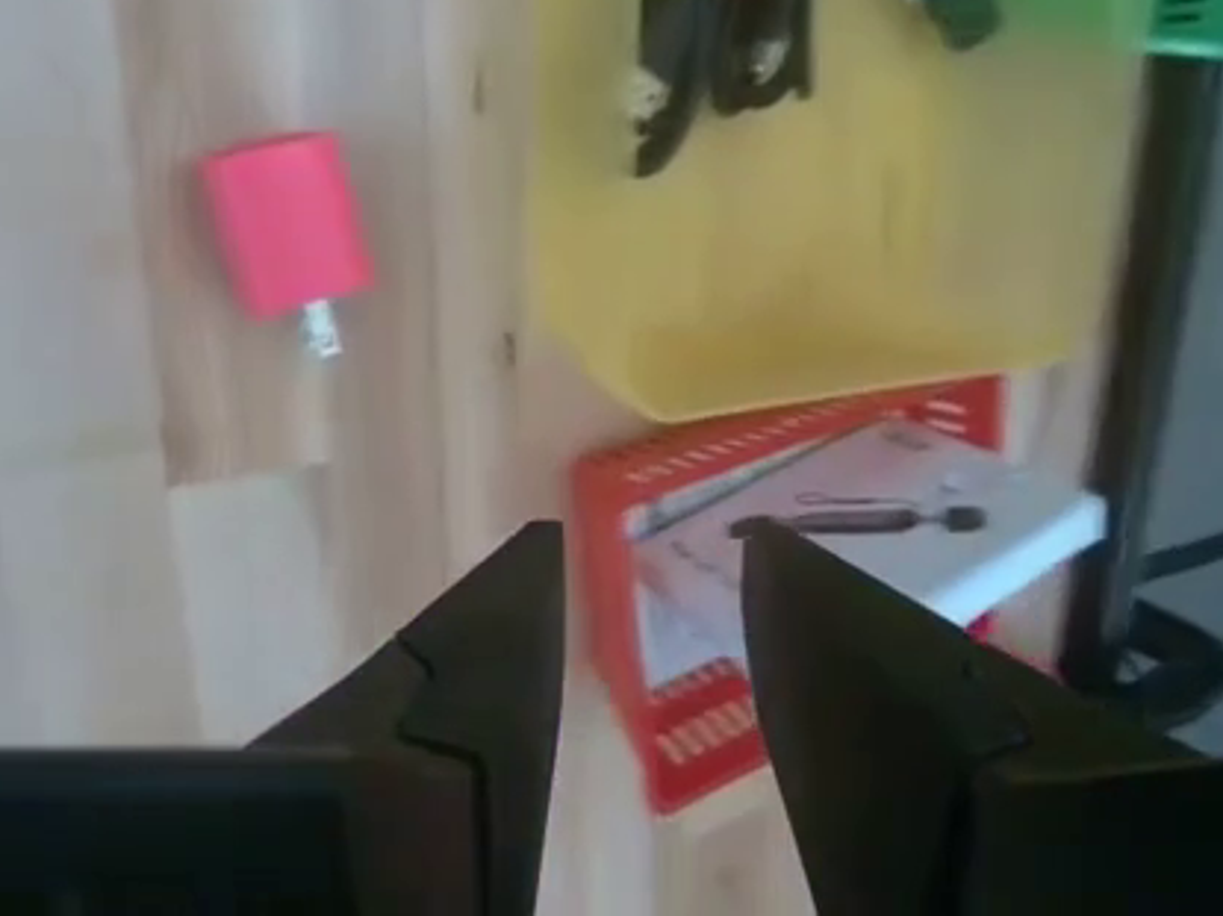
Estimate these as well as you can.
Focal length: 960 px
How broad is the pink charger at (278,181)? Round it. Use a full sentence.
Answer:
The estimated width of the pink charger at (278,181) is 3 centimeters.
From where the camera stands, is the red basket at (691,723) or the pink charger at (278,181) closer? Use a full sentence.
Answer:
Of the two, the red basket at (691,723) and the pink charger at (278,181), the one nearest the camera is the pink charger.
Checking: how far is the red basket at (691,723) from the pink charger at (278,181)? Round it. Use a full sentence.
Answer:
A straight line from the red basket at (691,723) to the pink charger at (278,181) would be 22 centimeters long.
